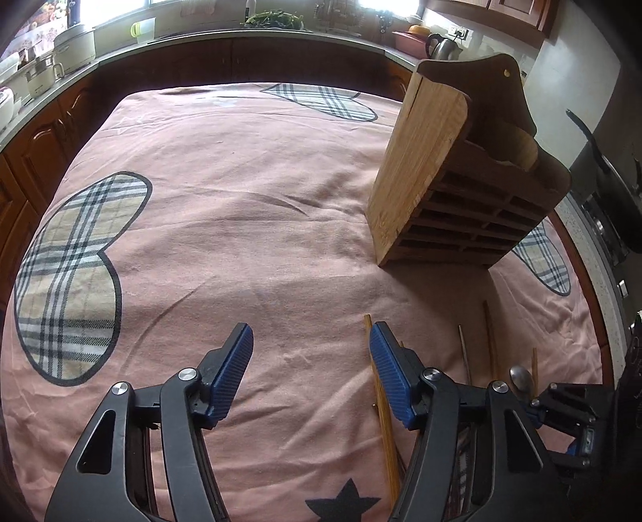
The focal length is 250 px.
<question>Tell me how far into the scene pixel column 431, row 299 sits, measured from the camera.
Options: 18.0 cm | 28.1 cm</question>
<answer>18.0 cm</answer>
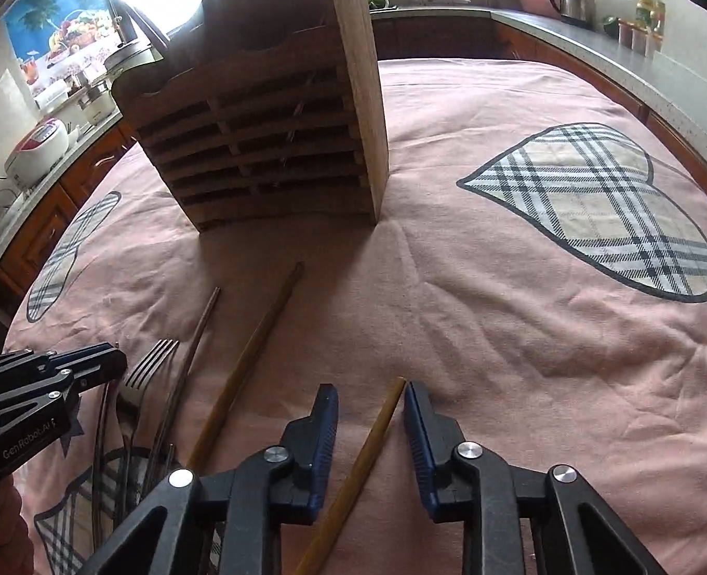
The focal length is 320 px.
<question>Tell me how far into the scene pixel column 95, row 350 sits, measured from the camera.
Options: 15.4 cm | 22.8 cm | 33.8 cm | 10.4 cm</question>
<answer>15.4 cm</answer>
